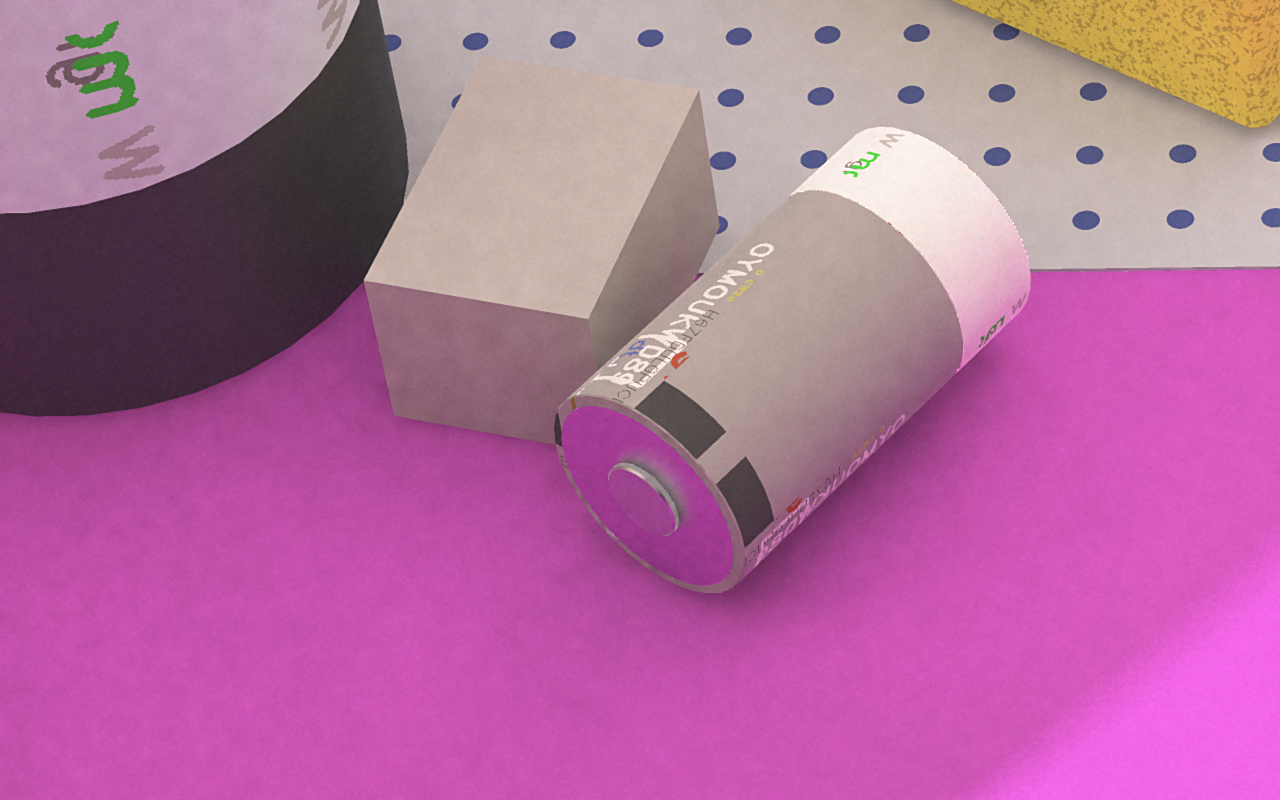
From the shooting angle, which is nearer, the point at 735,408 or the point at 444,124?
the point at 735,408

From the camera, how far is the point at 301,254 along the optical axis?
685mm

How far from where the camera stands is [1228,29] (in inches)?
27.04

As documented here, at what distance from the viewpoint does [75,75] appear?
2.112 ft

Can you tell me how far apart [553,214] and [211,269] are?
1.91 inches

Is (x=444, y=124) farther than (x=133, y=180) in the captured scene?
Yes

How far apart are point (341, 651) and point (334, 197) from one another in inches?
2.75

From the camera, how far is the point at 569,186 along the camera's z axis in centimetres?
67.0

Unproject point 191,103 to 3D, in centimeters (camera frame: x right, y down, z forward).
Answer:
(-6.0, -4.0, 65.5)

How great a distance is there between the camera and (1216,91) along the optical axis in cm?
69.7

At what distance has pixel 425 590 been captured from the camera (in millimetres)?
659

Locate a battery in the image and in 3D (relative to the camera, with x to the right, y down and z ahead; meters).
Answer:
(793, 359), at (0.020, -0.005, 0.638)

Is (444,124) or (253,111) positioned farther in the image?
(444,124)

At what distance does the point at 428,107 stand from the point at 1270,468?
5.66 inches

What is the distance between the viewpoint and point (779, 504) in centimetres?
63.7

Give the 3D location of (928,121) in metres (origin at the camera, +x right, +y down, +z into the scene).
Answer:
(0.042, -0.040, 0.710)

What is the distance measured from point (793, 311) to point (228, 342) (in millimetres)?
89

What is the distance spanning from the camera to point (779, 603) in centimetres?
65.0
